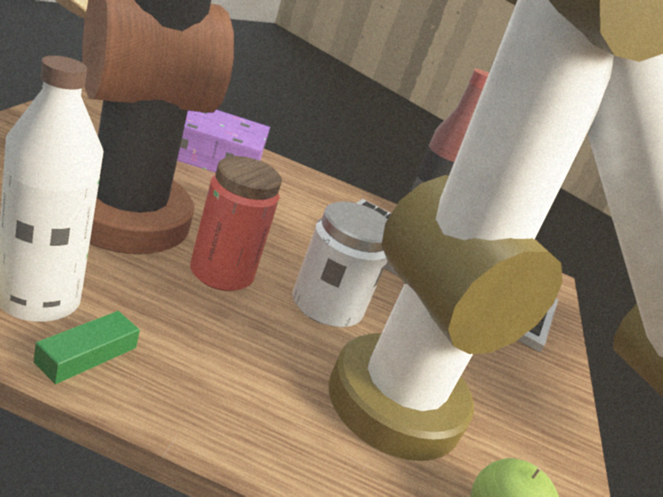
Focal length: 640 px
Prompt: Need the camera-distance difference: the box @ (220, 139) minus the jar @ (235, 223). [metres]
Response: 0.239 m.

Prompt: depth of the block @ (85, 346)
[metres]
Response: 0.501 m.

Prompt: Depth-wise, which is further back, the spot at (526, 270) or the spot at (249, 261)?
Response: The spot at (249, 261).

